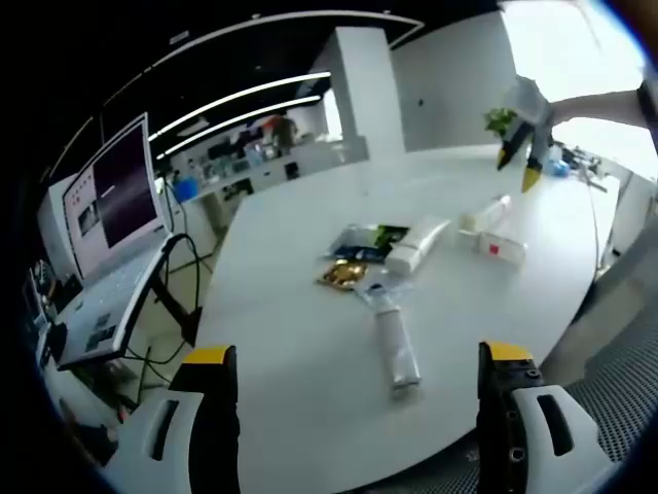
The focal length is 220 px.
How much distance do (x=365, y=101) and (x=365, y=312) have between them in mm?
2784

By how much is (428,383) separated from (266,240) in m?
0.448

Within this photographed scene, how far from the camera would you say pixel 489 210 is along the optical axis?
1.122 ft

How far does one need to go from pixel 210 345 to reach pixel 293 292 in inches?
5.98

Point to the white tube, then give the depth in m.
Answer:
(414, 243), 0.307 m

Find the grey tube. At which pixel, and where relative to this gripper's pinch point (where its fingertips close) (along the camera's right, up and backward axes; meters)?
(393, 348), offset (0.042, -0.035, -0.056)

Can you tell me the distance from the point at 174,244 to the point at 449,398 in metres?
0.435

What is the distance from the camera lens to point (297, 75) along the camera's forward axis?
3.171m

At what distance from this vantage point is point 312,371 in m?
0.200

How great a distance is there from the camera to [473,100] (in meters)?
1.871

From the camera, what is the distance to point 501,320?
0.643ft

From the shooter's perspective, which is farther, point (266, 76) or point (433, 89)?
point (266, 76)

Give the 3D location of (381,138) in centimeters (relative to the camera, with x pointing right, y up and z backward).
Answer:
(42.5, 151.4, -257.6)

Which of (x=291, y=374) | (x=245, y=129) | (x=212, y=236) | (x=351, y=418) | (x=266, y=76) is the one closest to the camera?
(x=351, y=418)

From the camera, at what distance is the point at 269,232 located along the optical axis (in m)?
0.533

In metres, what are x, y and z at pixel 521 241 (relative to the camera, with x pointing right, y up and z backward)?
(0.307, 0.021, -0.300)

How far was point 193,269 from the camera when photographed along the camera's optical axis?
2074mm

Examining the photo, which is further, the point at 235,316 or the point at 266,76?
the point at 266,76

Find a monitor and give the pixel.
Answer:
[108, 196]

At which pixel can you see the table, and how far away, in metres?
(298, 309), 0.283 metres

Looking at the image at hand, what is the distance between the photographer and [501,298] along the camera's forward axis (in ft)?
0.723
